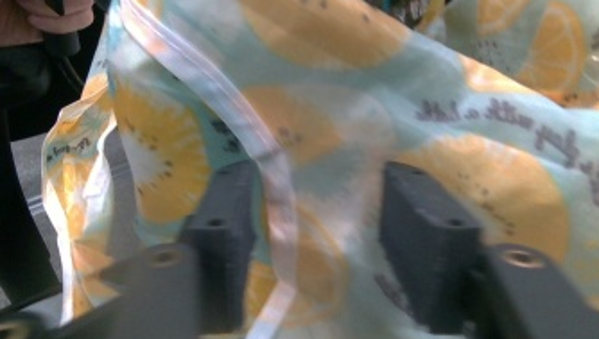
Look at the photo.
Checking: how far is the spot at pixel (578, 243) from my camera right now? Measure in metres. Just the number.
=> 0.110
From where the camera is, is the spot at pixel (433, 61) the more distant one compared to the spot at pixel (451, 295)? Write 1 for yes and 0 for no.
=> 1
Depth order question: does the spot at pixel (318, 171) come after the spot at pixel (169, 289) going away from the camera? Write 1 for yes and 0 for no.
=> 1
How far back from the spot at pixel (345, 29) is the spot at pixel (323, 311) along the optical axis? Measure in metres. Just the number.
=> 0.023
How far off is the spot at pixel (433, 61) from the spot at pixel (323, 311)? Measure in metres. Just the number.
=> 0.082
